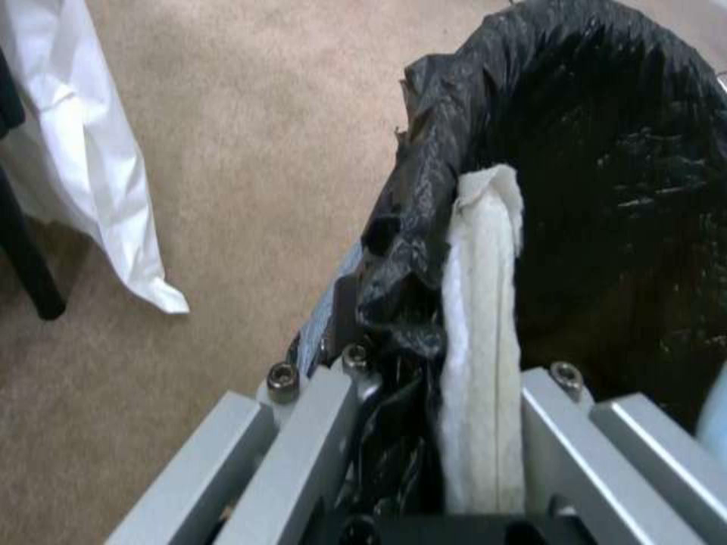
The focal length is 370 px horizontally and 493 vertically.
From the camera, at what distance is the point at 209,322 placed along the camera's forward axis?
0.473 metres

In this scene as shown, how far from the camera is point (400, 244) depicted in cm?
9.1

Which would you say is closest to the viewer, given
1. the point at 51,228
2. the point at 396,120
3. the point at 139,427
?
the point at 139,427

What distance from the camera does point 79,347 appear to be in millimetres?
417

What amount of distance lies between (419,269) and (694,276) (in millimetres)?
175

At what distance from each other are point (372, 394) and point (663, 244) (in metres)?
0.181

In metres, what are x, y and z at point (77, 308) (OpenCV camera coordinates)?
(-0.339, 0.034, 0.436)

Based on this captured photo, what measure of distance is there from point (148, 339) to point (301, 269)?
8.21 inches

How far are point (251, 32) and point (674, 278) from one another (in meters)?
0.869

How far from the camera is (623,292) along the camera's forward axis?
208 millimetres

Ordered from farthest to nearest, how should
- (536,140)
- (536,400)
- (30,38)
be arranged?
(30,38) → (536,140) → (536,400)

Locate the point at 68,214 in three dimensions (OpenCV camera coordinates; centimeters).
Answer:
(-33.6, -4.7, 41.8)

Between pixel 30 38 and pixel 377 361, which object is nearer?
pixel 377 361

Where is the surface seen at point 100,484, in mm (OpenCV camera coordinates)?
(-259, 158, 361)

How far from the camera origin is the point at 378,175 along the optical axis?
698mm

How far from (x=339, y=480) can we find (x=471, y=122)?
80 millimetres

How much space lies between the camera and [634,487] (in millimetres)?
63

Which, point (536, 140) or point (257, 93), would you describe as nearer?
point (536, 140)

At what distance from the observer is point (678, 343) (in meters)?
0.194

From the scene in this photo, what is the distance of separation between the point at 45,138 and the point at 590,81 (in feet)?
1.409

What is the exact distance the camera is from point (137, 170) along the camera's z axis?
1.349ft

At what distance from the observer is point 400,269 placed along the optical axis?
8.9 cm

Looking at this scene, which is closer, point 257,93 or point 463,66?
point 463,66
